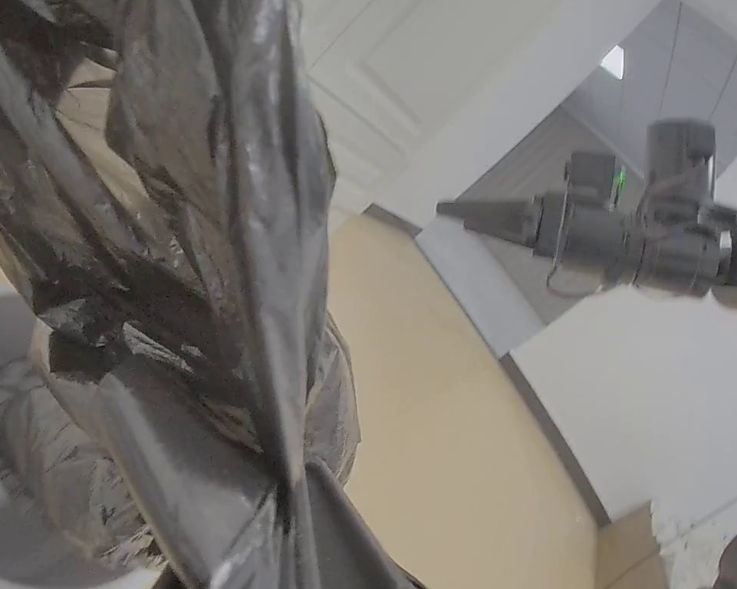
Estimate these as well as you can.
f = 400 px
* **farther item, the point at [411, 404] vs the point at [468, 365]:** the point at [468, 365]
* **estimated depth of the point at [541, 503]:** 1.48 m
* **distance camera to the point at [615, 135]:** 4.90 m
* **the point at [376, 246] depth estimate:** 1.95 m
